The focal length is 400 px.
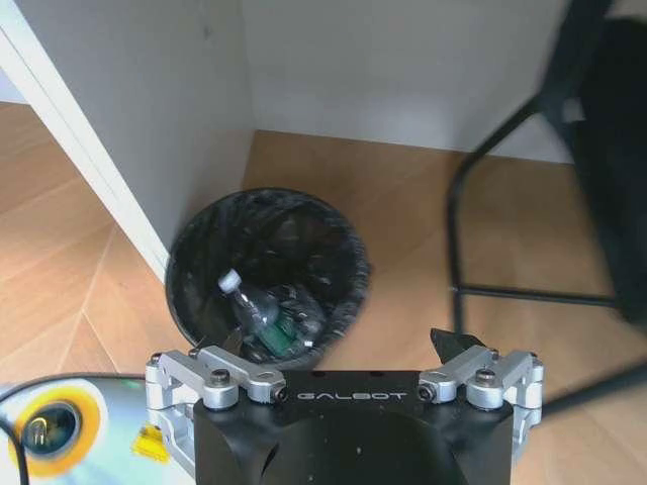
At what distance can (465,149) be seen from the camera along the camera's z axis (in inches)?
37.35

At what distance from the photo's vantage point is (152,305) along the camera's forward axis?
770 millimetres

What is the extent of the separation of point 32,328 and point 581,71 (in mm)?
944

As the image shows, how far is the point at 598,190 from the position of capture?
389 mm

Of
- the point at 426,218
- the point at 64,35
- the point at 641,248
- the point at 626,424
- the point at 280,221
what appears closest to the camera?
the point at 64,35

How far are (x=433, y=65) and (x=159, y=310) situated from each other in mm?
711

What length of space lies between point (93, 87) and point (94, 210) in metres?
0.63

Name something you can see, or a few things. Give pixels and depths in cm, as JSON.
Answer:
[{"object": "black bin", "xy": [265, 278], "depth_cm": 70.2}]

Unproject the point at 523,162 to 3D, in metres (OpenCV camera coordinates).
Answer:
(0.487, -0.200, 0.936)

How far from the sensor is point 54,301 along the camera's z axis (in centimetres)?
76.7

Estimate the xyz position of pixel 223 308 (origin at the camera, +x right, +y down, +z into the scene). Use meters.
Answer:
(-0.149, 0.099, 0.624)

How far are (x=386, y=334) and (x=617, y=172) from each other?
0.47m

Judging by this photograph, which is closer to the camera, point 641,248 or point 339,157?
point 641,248

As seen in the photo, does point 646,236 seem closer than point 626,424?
Yes

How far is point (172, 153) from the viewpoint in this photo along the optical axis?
492 mm

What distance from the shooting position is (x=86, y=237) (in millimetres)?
834

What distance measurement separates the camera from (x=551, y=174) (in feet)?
3.02

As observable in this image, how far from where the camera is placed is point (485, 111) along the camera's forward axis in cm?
83.8
